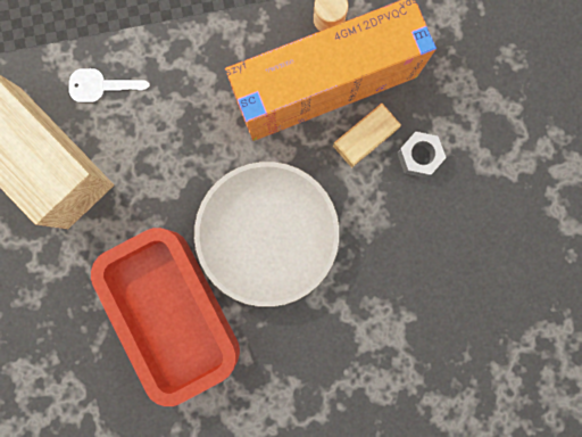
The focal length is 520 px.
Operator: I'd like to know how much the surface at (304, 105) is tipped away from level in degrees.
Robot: 89
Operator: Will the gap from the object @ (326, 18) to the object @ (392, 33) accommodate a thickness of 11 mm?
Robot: Yes.
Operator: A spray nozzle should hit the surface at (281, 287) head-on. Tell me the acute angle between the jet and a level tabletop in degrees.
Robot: 45
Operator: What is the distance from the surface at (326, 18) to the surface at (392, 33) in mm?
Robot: 53
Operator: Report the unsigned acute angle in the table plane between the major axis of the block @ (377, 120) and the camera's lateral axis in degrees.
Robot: 40
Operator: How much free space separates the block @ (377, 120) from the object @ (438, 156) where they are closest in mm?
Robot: 10
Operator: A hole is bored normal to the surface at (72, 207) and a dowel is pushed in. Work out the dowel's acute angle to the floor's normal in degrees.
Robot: 90
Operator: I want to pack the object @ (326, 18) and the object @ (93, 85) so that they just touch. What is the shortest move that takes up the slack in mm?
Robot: 121
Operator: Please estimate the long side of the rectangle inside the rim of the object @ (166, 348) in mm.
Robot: 89
